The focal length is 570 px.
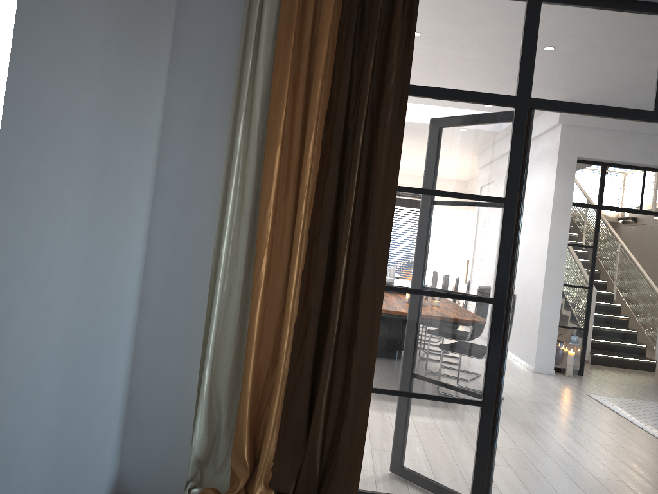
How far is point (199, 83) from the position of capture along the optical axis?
108 inches

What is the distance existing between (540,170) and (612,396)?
3.03 metres

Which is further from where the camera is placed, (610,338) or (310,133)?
(610,338)

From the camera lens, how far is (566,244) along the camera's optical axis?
7018 millimetres

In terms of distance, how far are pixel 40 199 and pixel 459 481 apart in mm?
2354

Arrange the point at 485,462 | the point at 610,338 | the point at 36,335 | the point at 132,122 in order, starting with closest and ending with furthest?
the point at 36,335 < the point at 132,122 < the point at 485,462 < the point at 610,338

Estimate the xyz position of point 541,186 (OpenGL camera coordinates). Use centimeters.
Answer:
(281, 61, -753)

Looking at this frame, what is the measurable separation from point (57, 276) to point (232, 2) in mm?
1571

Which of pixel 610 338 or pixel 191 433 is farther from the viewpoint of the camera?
pixel 610 338

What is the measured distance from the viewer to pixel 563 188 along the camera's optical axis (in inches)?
277

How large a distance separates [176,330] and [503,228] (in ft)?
5.56

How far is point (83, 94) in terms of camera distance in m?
1.94

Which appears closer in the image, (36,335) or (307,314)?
(36,335)

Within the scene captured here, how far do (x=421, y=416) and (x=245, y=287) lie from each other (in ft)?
3.68

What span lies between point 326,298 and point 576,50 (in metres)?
1.80

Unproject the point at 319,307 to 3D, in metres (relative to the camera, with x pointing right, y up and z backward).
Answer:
(-0.05, -0.34, -2.59)

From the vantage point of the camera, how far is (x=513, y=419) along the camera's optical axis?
478 cm

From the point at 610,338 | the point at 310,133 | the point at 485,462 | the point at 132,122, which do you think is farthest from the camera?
the point at 610,338

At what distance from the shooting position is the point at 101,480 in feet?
8.21

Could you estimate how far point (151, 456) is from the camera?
2.71 m

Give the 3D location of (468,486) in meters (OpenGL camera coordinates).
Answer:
(0.71, -1.29, -2.88)

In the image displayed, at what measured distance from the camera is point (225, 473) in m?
2.64

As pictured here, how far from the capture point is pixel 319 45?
2.62 meters
